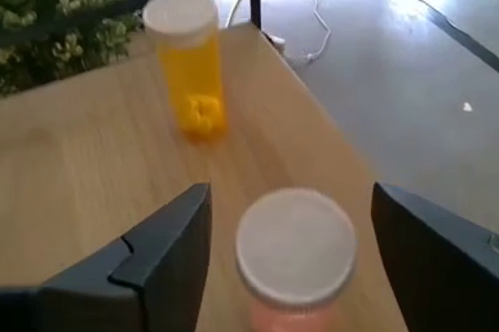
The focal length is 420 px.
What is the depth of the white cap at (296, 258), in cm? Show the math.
True size ≈ 2.7 cm
Endpoints: (296, 189), (296, 306)
Size in the image = 306 − 189 = 117 px
Depth = focal length × true size ÷ size in the image = 420 × 2.7 ÷ 117 = 9.7 cm
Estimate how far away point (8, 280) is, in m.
0.146
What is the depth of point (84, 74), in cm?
21.9
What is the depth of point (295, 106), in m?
0.198
